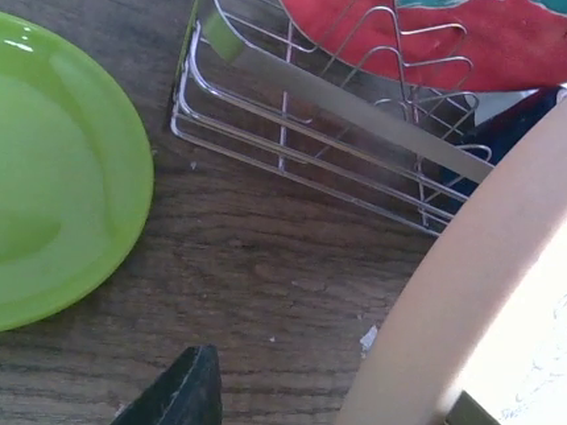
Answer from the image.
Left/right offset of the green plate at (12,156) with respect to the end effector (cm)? 13.2 left
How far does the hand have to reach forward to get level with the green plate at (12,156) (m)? 0.149
